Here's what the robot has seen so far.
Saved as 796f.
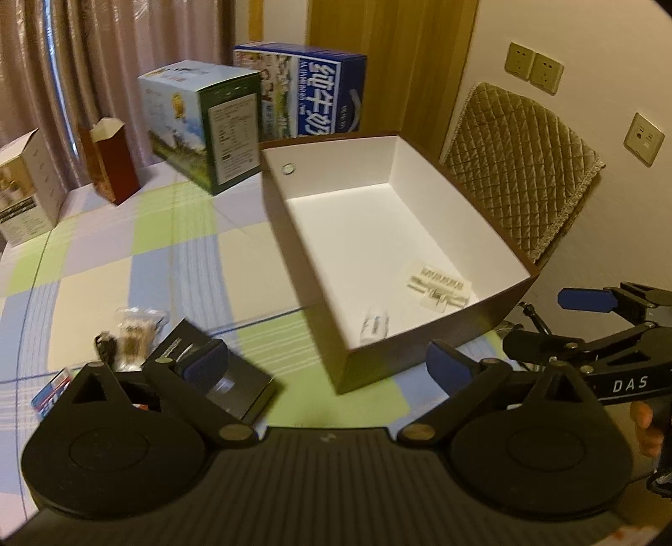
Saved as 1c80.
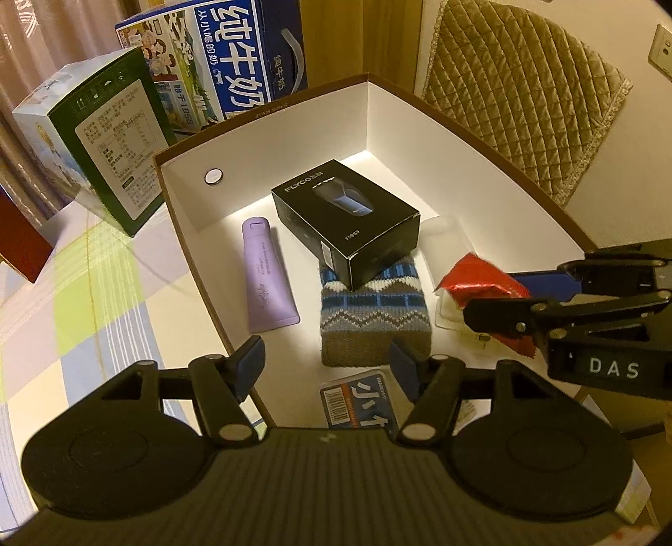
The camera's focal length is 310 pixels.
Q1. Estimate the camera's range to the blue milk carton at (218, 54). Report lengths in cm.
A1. 30.1

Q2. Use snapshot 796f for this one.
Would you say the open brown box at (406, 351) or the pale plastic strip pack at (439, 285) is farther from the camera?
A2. pale plastic strip pack

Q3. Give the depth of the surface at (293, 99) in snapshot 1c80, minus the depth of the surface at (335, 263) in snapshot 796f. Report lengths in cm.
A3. -16.5

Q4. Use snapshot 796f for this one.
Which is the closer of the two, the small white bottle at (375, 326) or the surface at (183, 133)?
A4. small white bottle at (375, 326)

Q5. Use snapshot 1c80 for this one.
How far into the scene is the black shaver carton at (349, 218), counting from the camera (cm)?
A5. 25.8

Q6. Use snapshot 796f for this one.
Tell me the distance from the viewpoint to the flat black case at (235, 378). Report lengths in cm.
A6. 28.3

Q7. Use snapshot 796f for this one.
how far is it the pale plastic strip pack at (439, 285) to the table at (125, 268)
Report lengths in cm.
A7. 45.7

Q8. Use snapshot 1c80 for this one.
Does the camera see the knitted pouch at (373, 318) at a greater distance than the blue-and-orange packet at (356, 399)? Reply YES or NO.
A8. YES.

